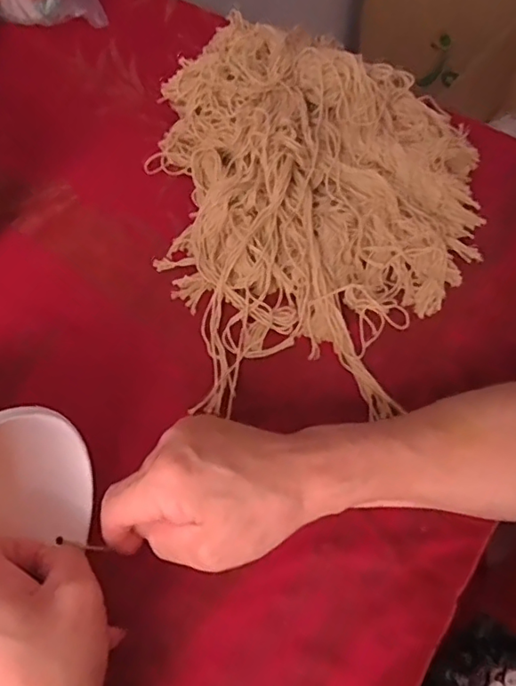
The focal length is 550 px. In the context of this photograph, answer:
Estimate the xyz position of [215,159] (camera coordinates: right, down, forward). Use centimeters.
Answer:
(-3.6, -15.6, 45.3)

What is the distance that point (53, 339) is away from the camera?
0.41 metres

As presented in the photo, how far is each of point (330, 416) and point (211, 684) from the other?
16.6cm

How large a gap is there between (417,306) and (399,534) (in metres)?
0.17

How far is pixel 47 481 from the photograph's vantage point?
0.33 m

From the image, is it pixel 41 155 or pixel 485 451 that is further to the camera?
pixel 41 155

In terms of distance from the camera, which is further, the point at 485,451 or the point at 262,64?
the point at 262,64

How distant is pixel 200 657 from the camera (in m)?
0.32

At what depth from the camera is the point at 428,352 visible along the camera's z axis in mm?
411

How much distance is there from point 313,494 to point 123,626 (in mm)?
127

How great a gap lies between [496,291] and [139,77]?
0.42 meters

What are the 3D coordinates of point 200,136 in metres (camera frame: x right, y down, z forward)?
(-0.050, -0.180, 0.463)

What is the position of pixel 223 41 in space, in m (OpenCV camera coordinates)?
(-0.033, -0.288, 0.497)

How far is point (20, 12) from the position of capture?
609 mm

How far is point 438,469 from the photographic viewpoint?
0.31m

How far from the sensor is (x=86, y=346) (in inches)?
16.07

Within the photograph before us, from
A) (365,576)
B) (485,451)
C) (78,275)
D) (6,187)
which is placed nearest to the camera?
(485,451)

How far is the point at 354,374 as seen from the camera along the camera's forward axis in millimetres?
398

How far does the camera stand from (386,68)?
0.49 meters

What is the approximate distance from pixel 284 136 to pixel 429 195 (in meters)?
0.14

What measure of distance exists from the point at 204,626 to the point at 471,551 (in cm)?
16.0

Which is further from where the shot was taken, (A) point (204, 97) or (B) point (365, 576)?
(A) point (204, 97)

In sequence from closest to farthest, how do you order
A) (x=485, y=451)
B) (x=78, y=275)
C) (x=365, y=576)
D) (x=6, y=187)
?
1. (x=485, y=451)
2. (x=365, y=576)
3. (x=78, y=275)
4. (x=6, y=187)
